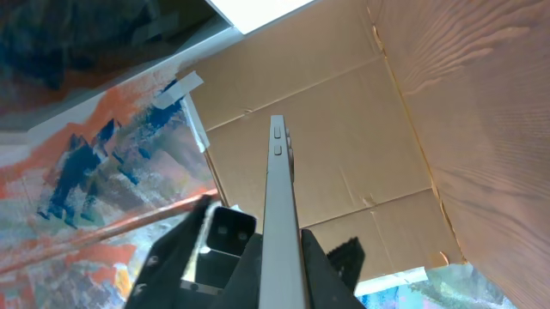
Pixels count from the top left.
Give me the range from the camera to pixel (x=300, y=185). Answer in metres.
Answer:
0.835 metres
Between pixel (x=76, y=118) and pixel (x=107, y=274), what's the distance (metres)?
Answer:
0.599 metres
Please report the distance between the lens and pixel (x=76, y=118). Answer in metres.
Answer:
1.012 metres
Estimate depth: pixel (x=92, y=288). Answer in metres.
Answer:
1.076 metres
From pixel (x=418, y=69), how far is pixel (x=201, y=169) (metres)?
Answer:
0.668 metres
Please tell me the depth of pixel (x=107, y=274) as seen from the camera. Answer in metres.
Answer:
1.052 metres
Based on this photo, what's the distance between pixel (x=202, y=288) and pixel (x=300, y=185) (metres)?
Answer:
0.651 metres
